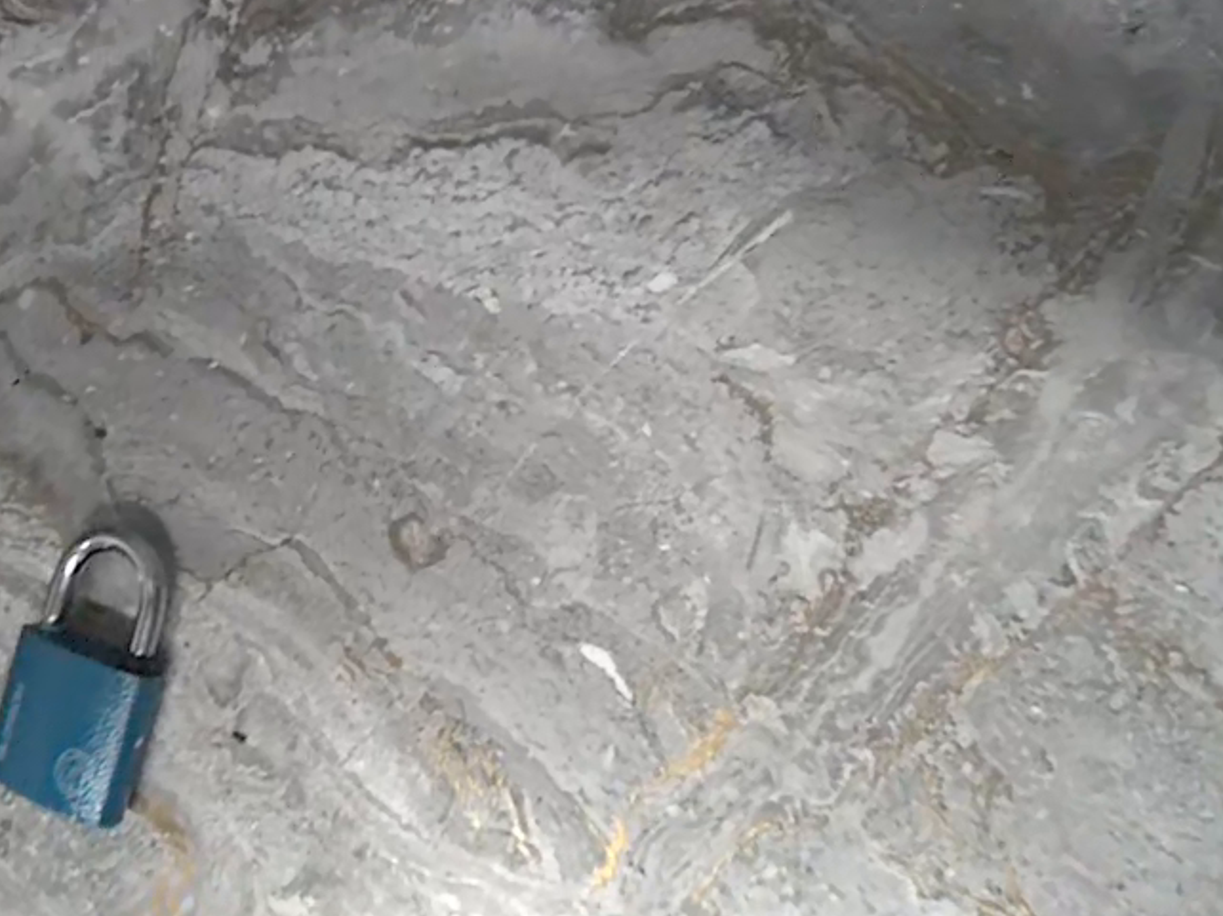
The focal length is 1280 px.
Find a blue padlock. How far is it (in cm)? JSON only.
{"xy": [80, 707], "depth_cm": 29.8}
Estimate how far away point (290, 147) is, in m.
0.312
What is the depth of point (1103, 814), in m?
0.241
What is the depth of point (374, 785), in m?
0.288
